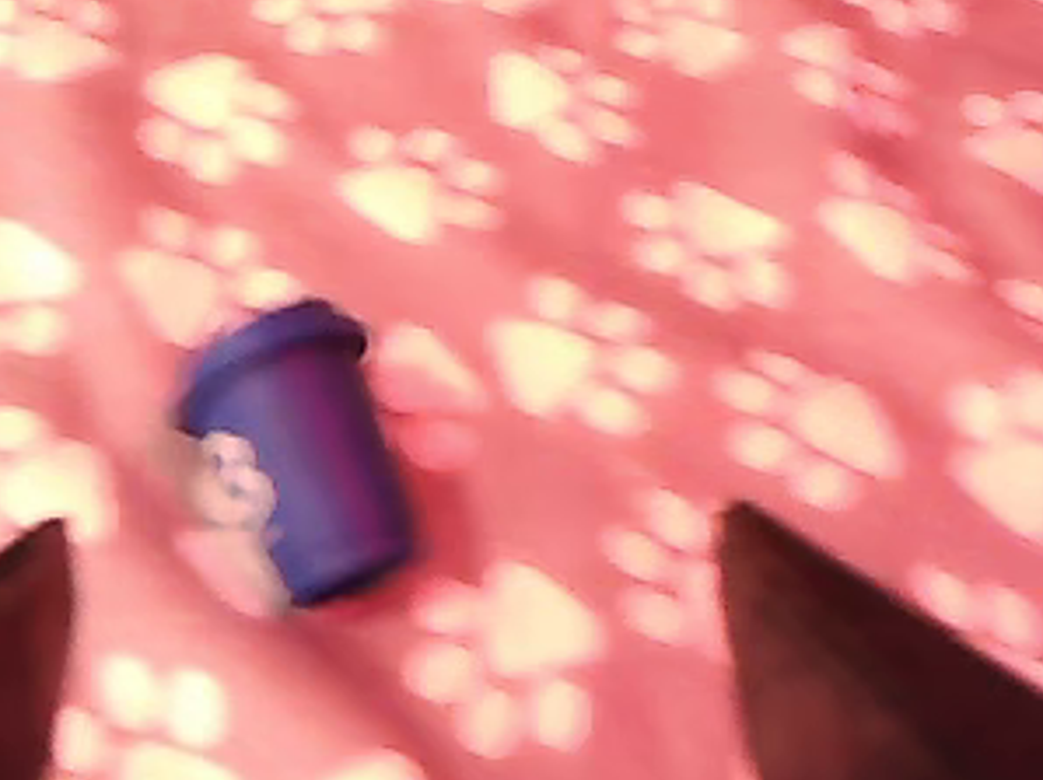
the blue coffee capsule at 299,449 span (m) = 0.047
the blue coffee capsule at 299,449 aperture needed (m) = 0.029
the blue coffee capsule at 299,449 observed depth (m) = 0.250
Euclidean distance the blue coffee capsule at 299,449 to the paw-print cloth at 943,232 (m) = 0.160
